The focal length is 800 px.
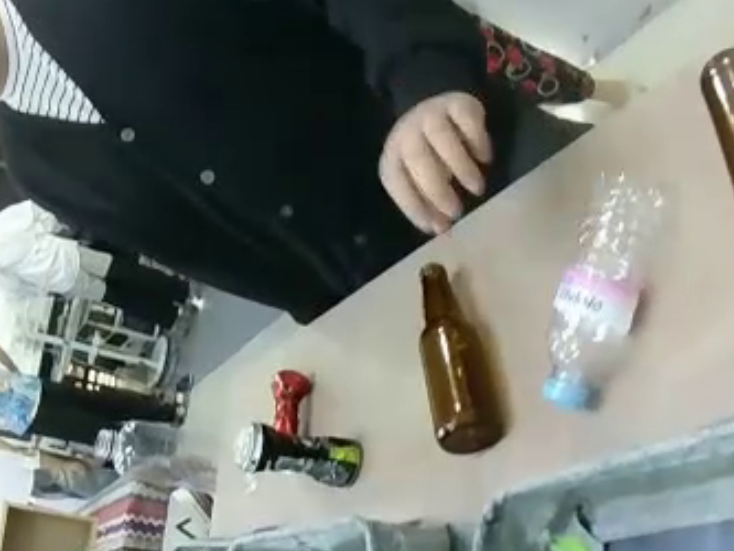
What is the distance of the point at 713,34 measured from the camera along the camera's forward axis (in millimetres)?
1551

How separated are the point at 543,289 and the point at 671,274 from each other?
14.1 cm

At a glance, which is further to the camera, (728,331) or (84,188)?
(84,188)

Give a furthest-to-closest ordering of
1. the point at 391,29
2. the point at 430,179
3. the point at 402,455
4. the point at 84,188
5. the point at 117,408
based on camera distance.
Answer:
the point at 117,408 > the point at 84,188 > the point at 402,455 > the point at 391,29 > the point at 430,179

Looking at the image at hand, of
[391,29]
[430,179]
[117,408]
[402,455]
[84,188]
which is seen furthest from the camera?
[117,408]

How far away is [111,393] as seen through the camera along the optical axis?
13.205 ft

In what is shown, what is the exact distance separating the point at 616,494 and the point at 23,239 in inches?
153.65

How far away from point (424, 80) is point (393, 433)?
0.356 m

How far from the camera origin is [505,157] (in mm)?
1011

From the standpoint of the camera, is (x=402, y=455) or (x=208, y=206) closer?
(x=402, y=455)

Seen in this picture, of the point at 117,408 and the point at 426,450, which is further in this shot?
the point at 117,408

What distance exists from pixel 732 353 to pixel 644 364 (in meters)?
0.078

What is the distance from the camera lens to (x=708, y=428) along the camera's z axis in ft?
1.204

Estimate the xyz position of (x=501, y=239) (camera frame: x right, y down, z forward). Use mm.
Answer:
(123, -34, 722)

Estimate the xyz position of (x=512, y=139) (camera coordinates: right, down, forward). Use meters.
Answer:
(0.189, -0.177, 1.011)

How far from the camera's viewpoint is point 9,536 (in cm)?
241.3

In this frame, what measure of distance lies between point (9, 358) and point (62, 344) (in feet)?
1.131

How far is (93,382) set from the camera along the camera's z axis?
4.364 m

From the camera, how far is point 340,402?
0.920m

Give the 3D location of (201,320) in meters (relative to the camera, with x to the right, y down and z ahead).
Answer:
(-0.895, 0.241, 4.234)

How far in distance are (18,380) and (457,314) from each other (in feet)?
12.222

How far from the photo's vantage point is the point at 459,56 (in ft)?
2.159

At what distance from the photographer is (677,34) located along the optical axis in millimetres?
1647
